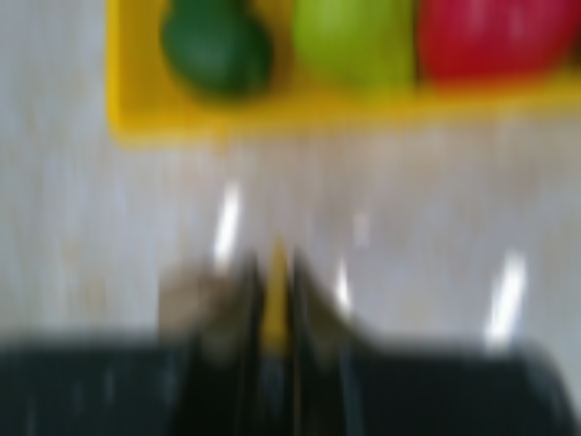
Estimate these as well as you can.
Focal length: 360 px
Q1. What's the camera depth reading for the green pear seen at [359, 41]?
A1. 0.190m.

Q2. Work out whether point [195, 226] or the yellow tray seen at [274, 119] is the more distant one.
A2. Point [195, 226].

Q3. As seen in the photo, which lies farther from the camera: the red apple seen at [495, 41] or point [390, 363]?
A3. The red apple seen at [495, 41].

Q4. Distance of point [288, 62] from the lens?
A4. 0.255m.

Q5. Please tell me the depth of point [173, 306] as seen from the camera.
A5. 0.231m.

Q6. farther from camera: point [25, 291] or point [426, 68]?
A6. Point [25, 291].

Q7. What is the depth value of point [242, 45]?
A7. 0.212m.

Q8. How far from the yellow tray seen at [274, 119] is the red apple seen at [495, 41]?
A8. 0.113m.

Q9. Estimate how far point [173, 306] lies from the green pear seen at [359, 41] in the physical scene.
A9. 0.194m.

